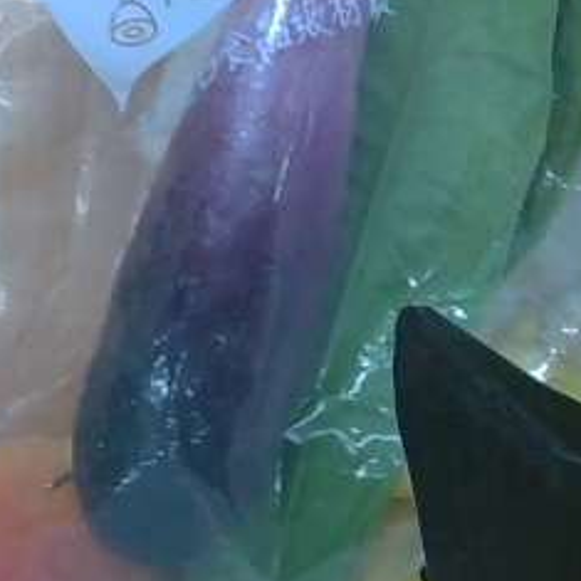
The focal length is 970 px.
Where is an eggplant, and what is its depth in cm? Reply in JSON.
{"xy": [228, 278], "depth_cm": 19.2}
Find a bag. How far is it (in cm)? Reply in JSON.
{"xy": [169, 35], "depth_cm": 20.5}
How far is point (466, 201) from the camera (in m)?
0.205
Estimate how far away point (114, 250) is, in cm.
28.2
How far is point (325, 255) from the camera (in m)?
0.194
